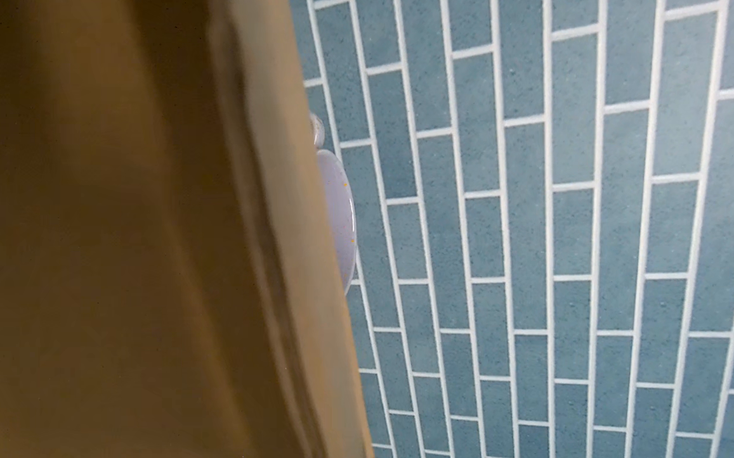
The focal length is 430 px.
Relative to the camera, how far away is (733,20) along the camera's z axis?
0.342 meters

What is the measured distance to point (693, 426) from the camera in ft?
1.570

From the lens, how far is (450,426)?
22.26 inches

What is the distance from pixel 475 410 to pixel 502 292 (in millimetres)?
168

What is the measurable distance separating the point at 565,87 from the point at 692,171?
13.0 centimetres

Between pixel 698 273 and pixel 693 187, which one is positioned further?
pixel 698 273

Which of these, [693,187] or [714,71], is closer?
[714,71]

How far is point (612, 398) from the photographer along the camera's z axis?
491 mm

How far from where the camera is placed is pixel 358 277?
0.517m

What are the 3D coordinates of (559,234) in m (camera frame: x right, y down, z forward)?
(0.192, 0.005, 0.436)

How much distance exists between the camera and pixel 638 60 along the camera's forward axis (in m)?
0.367

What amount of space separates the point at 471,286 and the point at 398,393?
184 millimetres

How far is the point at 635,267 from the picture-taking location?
0.430m

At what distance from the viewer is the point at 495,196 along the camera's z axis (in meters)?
0.438

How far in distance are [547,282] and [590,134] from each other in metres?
0.147

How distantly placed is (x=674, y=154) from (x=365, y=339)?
0.372 m

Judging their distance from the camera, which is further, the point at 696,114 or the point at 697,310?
the point at 697,310

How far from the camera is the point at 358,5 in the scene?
1.332 feet

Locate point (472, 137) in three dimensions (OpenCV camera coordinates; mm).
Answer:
(103, -82, 423)

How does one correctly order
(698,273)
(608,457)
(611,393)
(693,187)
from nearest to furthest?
(693,187) → (698,273) → (611,393) → (608,457)

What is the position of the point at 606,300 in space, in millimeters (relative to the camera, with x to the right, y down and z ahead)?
(246, 70, 449)

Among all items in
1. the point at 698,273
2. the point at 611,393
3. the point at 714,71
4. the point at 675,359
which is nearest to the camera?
the point at 714,71

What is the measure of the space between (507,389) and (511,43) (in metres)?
0.365
